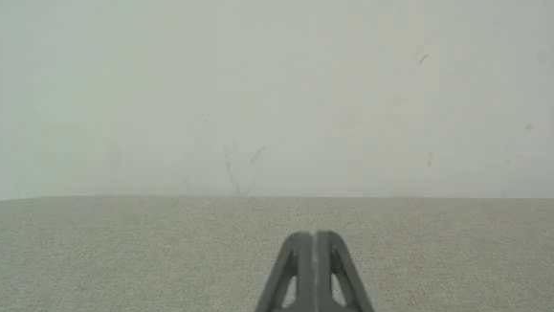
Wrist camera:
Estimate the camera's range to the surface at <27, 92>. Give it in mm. 608 millimetres.
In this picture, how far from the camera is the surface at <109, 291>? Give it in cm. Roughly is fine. 33 centimetres.
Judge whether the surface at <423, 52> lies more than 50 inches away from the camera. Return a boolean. False
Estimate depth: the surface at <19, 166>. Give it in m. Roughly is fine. 0.65 metres.
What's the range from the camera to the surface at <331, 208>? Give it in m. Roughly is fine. 0.45 metres.
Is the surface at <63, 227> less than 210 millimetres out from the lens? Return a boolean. False
